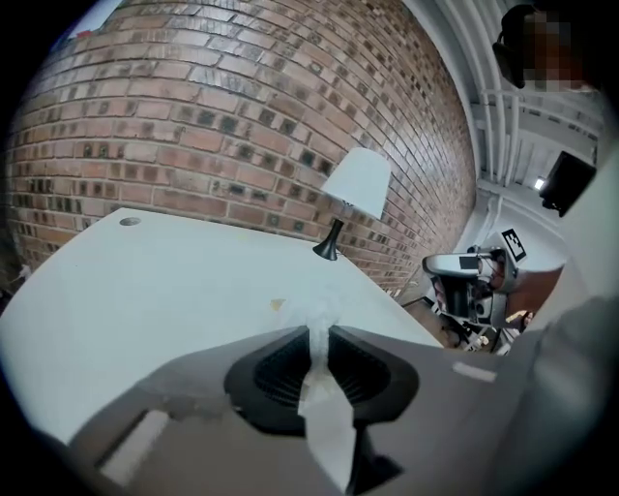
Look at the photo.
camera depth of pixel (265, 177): 41.7 cm
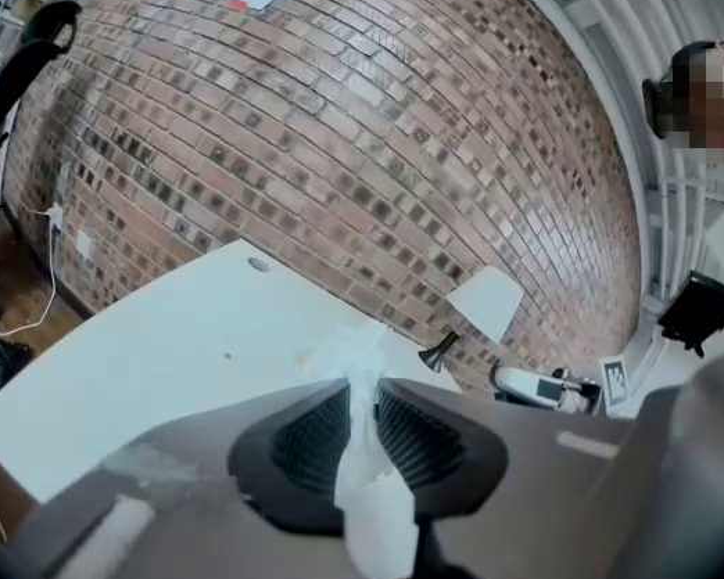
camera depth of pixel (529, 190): 60.9 cm
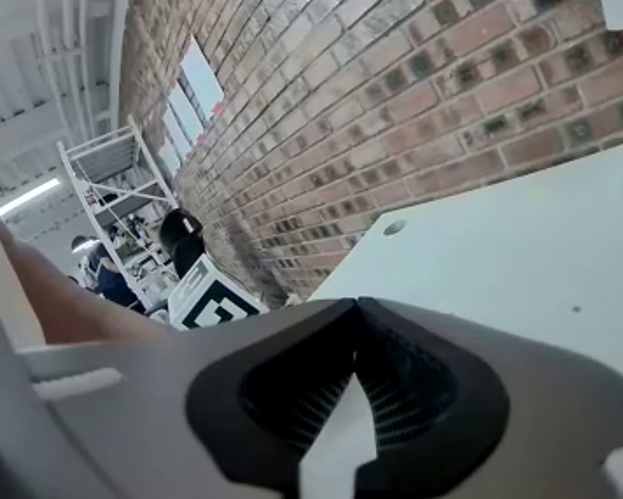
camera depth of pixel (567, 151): 31.6 cm
